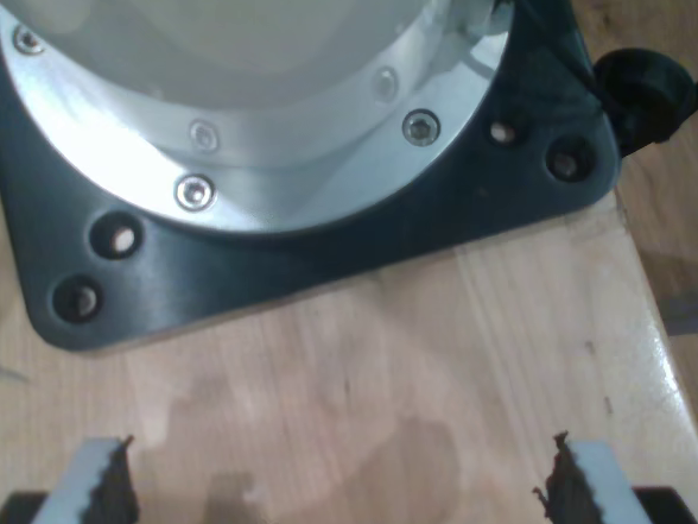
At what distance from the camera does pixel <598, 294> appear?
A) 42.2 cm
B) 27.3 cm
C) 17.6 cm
C
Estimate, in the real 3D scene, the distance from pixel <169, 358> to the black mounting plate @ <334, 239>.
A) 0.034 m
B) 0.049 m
B
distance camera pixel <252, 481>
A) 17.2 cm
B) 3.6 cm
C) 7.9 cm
A
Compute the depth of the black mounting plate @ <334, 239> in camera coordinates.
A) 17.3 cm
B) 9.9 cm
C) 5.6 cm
A
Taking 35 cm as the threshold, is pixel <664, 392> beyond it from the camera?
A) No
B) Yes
A
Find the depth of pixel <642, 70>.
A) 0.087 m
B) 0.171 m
B
